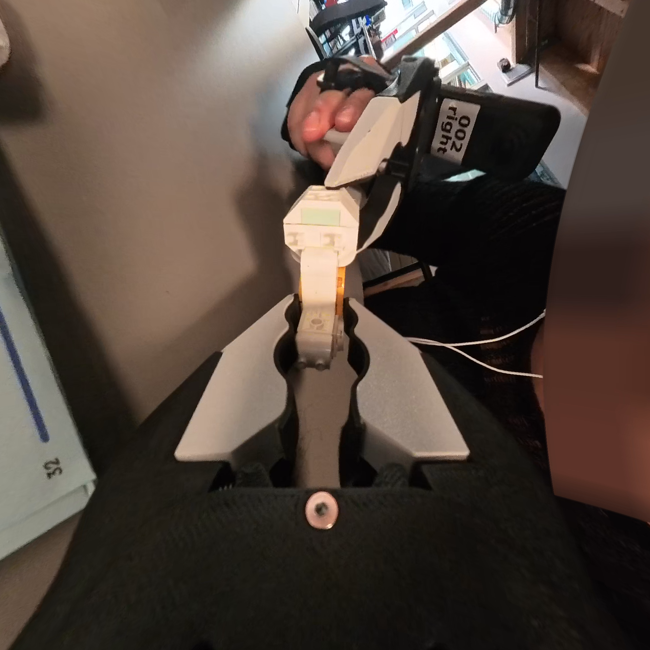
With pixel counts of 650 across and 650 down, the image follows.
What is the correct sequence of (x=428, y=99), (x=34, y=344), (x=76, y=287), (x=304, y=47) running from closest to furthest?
(x=34, y=344)
(x=76, y=287)
(x=428, y=99)
(x=304, y=47)

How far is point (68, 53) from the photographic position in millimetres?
104

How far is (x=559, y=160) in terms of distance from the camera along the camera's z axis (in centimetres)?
365.9

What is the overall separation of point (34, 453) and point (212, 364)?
42 mm

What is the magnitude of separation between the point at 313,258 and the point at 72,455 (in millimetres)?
97

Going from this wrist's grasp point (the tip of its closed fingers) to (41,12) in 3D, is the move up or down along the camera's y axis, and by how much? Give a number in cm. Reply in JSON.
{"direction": "up", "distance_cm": 9.9}

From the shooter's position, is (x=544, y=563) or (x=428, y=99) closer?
(x=544, y=563)

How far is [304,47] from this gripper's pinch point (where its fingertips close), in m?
0.500

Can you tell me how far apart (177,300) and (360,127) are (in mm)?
118

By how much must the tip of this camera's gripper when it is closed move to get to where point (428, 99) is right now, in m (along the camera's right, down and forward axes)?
(0.067, -0.132, 0.026)

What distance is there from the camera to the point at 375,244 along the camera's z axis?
436 mm

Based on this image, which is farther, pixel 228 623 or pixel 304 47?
pixel 304 47

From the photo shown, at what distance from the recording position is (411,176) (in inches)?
8.35

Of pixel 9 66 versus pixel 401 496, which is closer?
pixel 401 496

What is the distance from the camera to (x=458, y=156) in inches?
8.64

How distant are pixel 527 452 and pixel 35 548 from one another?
29.0 cm

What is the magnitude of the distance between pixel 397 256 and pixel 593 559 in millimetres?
2724

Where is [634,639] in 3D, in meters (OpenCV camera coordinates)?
(0.190, 0.193, 0.167)

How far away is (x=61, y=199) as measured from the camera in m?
0.089

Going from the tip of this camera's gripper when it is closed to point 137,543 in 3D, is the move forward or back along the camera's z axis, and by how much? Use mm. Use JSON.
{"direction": "back", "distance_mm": 106}

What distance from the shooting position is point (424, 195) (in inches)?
14.83

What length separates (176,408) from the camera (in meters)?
0.074

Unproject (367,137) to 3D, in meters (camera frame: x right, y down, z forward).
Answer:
(0.020, -0.090, 0.130)

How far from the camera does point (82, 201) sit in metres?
0.094

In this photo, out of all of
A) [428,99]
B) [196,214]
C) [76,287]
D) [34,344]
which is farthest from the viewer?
[428,99]

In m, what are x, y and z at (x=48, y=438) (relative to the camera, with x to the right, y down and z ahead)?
(-0.061, 0.025, 0.061)
